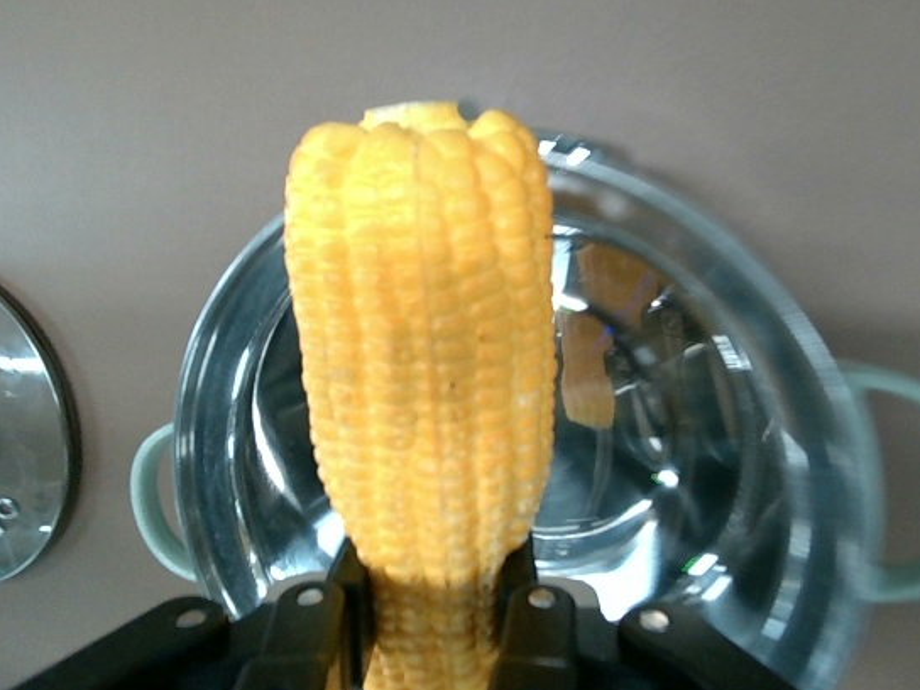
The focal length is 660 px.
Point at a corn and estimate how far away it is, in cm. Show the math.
Location: (427, 394)
Endpoints: (310, 411), (553, 406)
Size in pixels = sqrt((553 - 310)^2 + (411 - 406)^2) = 243 px
True size ≈ 4.6 cm
Distance = focal length * true size / size in pixels = 660 * 4.6 / 243 = 12.5 cm
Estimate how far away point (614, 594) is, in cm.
27.3
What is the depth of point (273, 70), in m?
0.36
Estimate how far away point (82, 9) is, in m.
0.39
